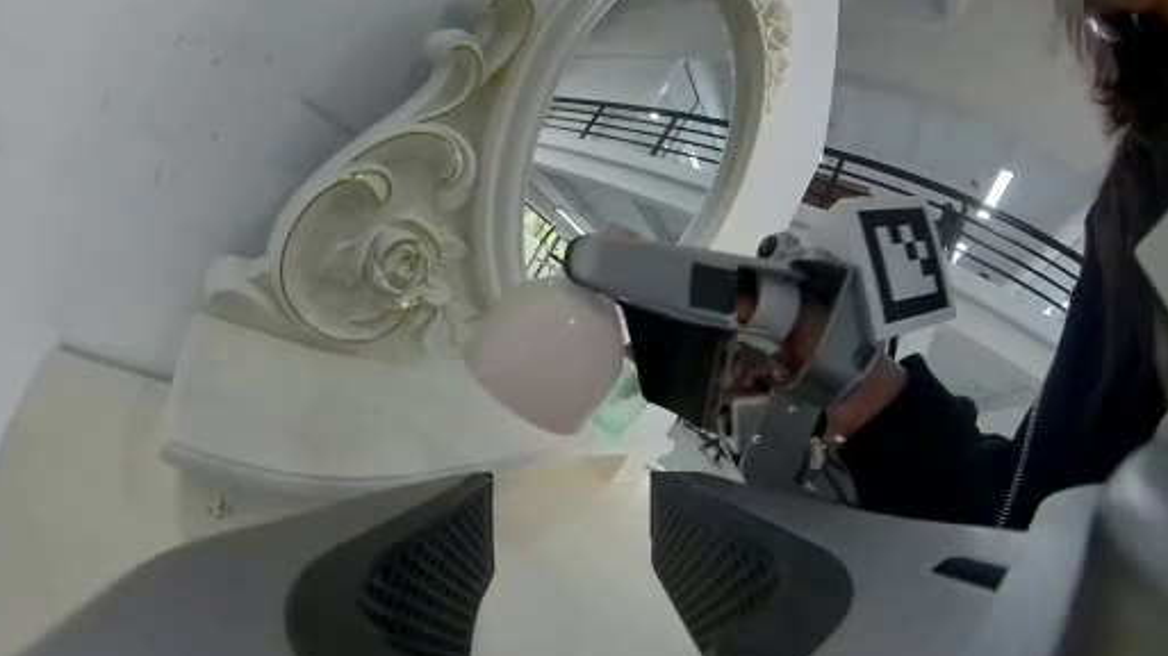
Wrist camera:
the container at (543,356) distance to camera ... 15 centimeters
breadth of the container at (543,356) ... 7 centimeters
